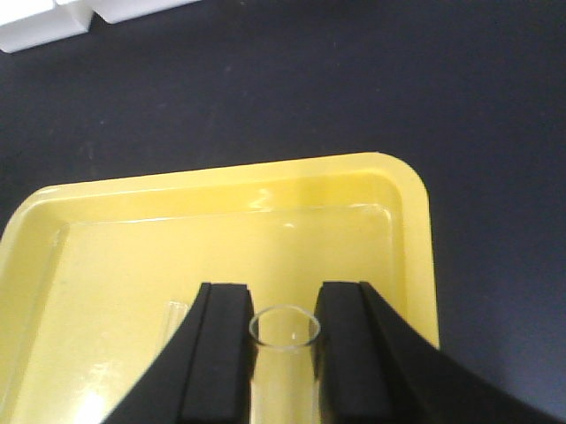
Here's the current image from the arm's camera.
(1) Is it more than 4 in from the camera to the spot at pixel (x=459, y=325)? Yes or no?
Solution: Yes.
(2) What's the camera's distance to the yellow tray at (x=402, y=256)? Use inches. Roughly is fine. Number only.
Solution: 9
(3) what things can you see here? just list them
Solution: yellow tray, black gripper fingers, pale see-through tube-like object, dark surface, part of a white object
(4) distance from the spot at pixel (x=383, y=43) to the yellow tray at (x=402, y=256)? Use inches. Roughly is fine. Number only.
Solution: 7
(5) From the camera's point of view, is the spot at pixel (x=262, y=92) more than 40 in away? Yes or no?
Solution: No.
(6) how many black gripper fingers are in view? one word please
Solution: two
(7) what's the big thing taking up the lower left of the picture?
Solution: it's a yellow tray with rounded corners.
